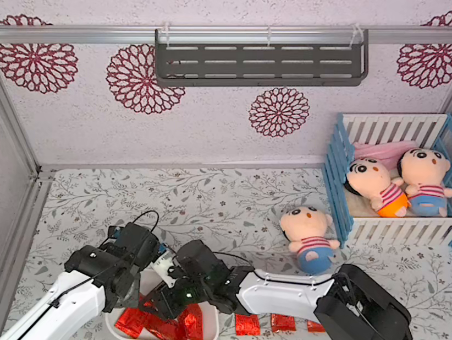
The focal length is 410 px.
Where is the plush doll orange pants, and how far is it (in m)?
(370, 177), 1.028 m
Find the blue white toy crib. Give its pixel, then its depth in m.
(391, 180), 1.047 m
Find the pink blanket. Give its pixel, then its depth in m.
(391, 154), 1.122 m
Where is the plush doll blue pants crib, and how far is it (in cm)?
(425, 170), 101.7 cm
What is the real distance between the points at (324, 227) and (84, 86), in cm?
71.3
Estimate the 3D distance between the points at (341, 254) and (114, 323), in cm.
58.2
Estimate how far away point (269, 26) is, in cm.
95.2
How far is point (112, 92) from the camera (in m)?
1.087
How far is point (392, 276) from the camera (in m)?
1.005
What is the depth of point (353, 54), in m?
0.952
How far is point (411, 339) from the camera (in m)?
0.571
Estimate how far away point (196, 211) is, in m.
1.134
